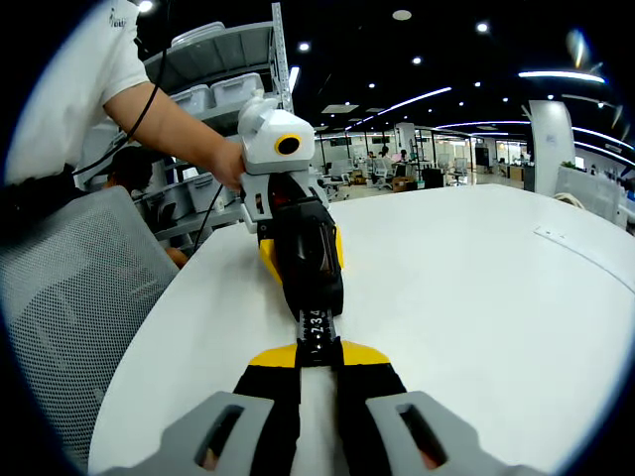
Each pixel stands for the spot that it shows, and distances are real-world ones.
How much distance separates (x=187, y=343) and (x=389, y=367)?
16.0 cm

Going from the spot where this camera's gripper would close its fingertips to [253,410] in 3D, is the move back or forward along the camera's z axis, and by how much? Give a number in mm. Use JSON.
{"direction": "back", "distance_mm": 77}

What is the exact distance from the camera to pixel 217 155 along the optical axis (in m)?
0.25

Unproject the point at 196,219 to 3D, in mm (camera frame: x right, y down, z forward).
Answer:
(-673, -140, 994)

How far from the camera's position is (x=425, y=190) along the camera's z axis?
617 mm

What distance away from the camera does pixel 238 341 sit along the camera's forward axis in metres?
0.14

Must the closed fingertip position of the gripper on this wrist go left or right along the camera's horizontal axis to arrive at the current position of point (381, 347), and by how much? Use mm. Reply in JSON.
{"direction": "right", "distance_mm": 36}

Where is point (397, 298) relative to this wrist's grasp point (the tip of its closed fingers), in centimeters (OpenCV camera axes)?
(6.1, -1.6, 4.0)

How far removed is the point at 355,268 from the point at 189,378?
0.19 meters

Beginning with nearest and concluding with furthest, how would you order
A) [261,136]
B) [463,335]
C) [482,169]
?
1. [463,335]
2. [261,136]
3. [482,169]

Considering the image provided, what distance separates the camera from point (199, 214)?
1.10 m

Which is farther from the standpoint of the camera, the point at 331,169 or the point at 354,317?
the point at 331,169

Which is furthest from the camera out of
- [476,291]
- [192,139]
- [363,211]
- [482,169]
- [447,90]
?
[482,169]

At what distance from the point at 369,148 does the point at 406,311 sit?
5.93 metres

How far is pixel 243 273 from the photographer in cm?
25.5

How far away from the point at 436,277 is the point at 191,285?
0.29 metres

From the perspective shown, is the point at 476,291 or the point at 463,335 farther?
the point at 476,291

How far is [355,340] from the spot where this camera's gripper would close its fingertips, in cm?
2.1

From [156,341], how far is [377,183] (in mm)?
5010

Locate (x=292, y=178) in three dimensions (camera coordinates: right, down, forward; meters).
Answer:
(-0.033, -0.077, 0.233)

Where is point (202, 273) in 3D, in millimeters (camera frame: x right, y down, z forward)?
(-171, 40, 269)

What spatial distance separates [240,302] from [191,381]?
98 mm

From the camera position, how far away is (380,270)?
21.5 centimetres

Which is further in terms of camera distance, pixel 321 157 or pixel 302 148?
pixel 321 157

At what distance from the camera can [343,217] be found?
42.8 centimetres

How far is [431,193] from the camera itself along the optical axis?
0.57 metres

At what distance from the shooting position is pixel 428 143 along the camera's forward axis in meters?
4.97
